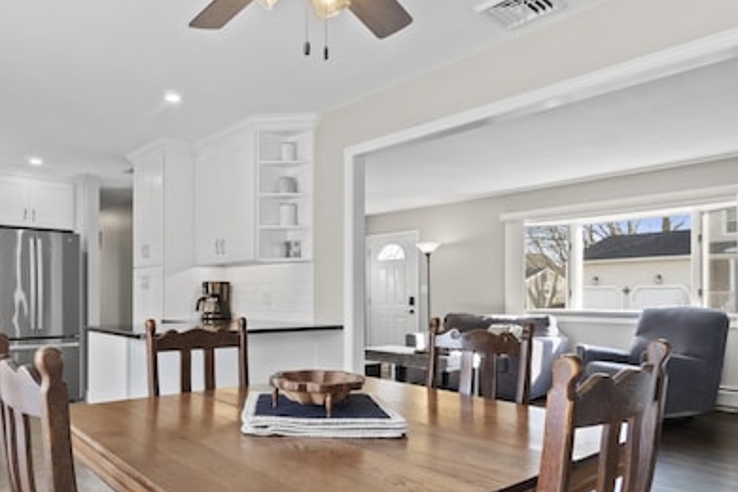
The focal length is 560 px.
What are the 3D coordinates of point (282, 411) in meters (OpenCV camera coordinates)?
(-0.24, 0.45, 1.48)

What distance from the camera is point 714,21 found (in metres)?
2.51

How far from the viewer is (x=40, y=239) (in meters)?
5.19

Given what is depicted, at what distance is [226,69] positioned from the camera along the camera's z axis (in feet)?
10.8

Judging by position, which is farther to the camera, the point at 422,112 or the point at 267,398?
the point at 422,112

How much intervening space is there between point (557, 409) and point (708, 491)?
325cm

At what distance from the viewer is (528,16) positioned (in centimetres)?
286

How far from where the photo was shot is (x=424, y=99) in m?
3.49

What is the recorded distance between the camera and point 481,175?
6.53 metres

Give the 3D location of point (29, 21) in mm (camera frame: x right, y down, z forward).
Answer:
(-1616, -1067, 2555)

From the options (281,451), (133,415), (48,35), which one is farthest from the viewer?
(48,35)

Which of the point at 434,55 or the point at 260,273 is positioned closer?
the point at 434,55

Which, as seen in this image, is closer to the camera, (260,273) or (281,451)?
(281,451)

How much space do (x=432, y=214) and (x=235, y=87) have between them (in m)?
5.16

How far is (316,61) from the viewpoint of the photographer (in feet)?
10.7

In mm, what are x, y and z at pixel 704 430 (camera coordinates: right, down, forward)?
(2681, 1524, 4975)

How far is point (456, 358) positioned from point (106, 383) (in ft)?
8.97

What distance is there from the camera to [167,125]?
425cm

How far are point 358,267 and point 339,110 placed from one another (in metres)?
1.11

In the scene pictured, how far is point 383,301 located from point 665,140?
4551 millimetres

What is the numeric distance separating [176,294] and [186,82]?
2.09 m

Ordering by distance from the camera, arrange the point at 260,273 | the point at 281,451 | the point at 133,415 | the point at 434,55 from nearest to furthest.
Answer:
the point at 281,451
the point at 133,415
the point at 434,55
the point at 260,273

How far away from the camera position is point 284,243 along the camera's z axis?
4.28 m
